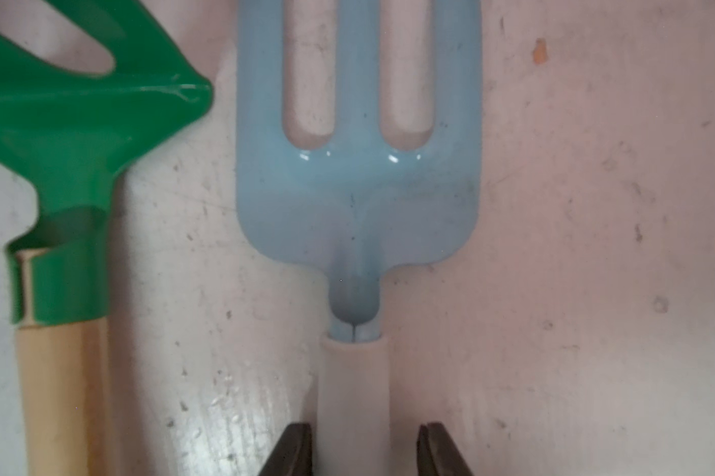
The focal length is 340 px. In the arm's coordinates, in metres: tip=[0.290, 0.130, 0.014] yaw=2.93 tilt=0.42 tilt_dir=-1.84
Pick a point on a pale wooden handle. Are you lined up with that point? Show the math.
Pale wooden handle: at (61, 352)
Going straight down, the gripper lands at: (377, 444)
Gap right in the image ≈ -0.075 m
Gap up in the image ≈ 0.029 m
Image right, in the arm's axes = (cos(yaw), sin(yaw)) = (cos(2.93), sin(2.93)) = (-0.978, 0.210)
Image up, in the arm's axes = (-sin(yaw), cos(yaw)) = (-0.210, -0.978)
Move = gap right × image right + gap up × image up = -0.075 × (-0.978, 0.210) + 0.029 × (-0.210, -0.978) = (0.067, -0.044) m
Goal = tip + move = (0.290, 0.130) + (0.067, -0.044) = (0.357, 0.086) m
Distance to move = √(0.067² + (-0.044)²) = 0.080 m
Lined up (within 0.02 m)? 0.080 ≥ 0.02, so no
